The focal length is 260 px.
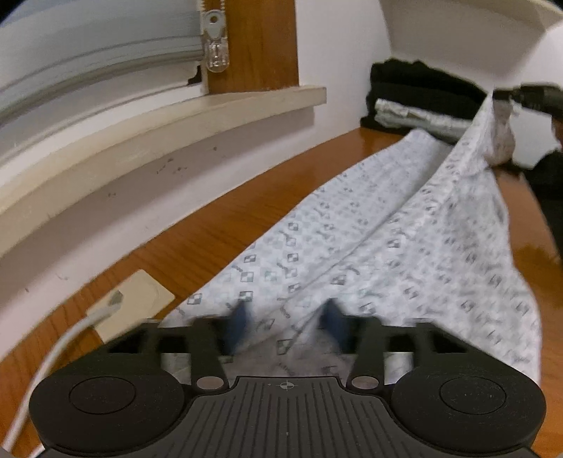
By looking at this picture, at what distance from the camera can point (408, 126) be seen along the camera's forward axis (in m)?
0.528

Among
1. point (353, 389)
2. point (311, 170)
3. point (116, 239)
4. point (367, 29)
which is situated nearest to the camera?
point (353, 389)

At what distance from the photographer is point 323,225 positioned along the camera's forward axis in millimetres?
227

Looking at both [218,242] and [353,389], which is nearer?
[353,389]

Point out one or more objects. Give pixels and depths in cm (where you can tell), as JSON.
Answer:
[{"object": "patterned garment", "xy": [370, 240]}, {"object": "white cable", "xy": [52, 353]}, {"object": "wooden table", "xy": [218, 225], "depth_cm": 25.6}]

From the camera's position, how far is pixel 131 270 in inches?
8.12

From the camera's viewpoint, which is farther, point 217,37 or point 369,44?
point 369,44

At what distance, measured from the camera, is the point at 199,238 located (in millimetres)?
242

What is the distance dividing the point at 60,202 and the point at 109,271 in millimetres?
95

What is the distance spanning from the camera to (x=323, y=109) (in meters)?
0.438

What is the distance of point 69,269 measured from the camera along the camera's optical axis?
0.573 ft

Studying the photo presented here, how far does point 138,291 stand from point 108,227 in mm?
67

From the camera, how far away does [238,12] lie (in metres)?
0.242

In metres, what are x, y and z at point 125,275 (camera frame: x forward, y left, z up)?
(0.202, 0.137, -0.039)

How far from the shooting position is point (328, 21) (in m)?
0.371

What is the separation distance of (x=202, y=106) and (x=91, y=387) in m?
0.241

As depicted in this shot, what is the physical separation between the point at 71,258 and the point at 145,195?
9.3 centimetres

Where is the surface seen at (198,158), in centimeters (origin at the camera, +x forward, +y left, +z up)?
(26.5, 8.8, 7.5)
